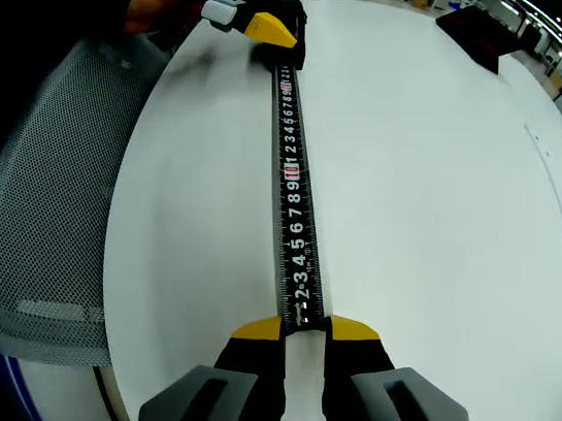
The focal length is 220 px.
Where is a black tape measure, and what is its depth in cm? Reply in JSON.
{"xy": [301, 301], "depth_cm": 11.0}
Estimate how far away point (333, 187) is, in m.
0.15
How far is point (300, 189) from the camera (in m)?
0.14
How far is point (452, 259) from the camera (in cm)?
13.6
